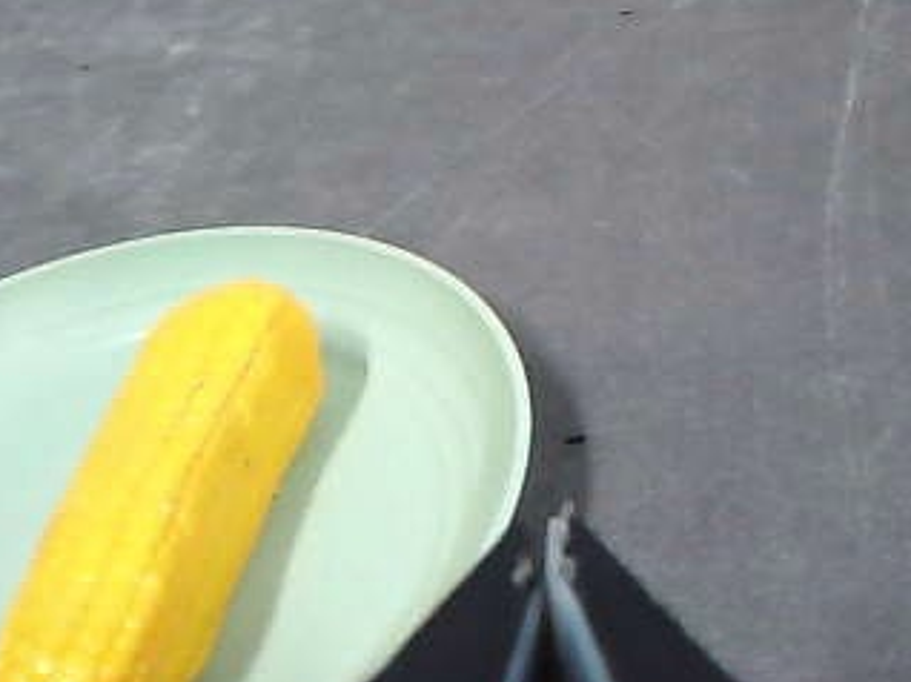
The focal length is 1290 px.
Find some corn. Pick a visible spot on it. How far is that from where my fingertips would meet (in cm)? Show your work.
Where the fingertips would meet: pixel (546, 552), depth: about 13.4 cm
Corn: pixel (107, 637), depth: about 23.9 cm
Forward = object depth - fingertip depth = 23.9 - 13.4 = 10.5 cm
Right of the fingertips: about -8.1 cm
Down from the fingertips: about 3.6 cm
Total distance = sqrt(forward^2 + right^2 + down^2) = sqrt(10.5^2 + (-8.1)^2 + 3.6^2) = 13.7 cm
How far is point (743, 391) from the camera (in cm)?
32.0
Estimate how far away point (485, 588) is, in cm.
11.1
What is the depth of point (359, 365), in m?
0.34
